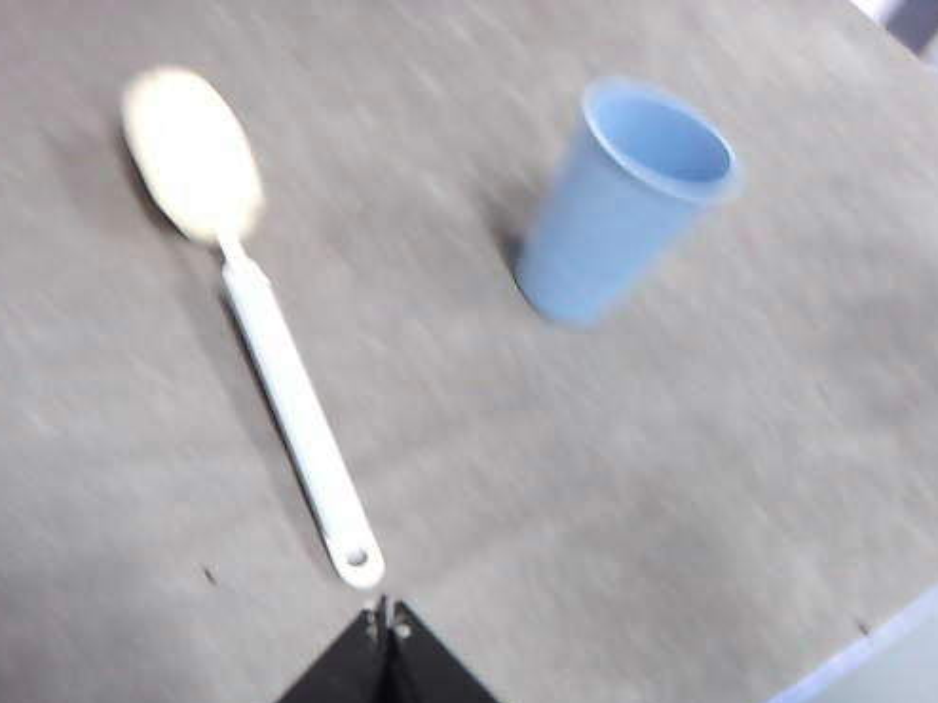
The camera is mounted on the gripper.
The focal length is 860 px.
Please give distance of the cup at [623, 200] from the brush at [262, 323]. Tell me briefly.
Best guess: 19.1 cm.
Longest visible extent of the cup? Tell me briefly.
around 13.3 cm
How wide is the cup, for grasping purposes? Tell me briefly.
Around 7.3 cm across.
